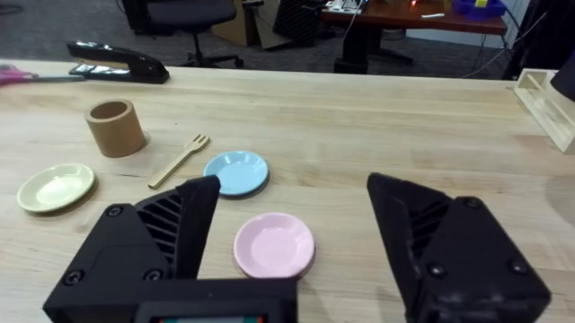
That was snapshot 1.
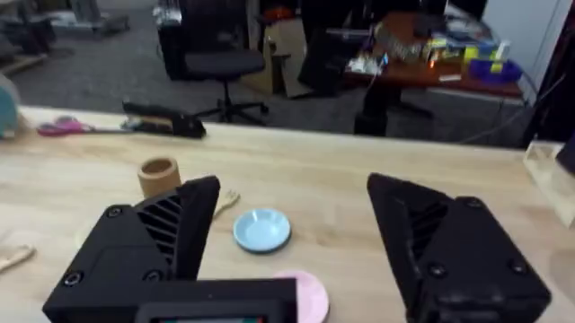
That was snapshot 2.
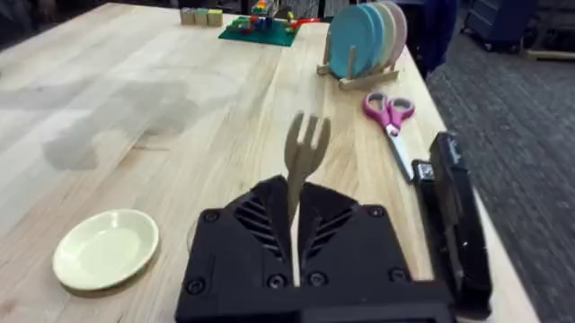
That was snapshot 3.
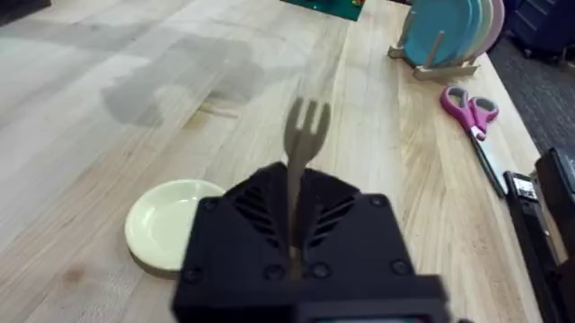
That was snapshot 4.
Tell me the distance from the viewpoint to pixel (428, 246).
About 27.3 cm
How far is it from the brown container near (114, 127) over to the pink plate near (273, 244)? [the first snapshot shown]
About 25.6 cm
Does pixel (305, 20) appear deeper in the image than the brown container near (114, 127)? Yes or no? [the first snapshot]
Yes
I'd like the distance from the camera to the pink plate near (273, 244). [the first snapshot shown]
About 32.7 cm
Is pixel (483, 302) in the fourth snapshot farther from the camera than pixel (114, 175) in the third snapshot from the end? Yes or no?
No
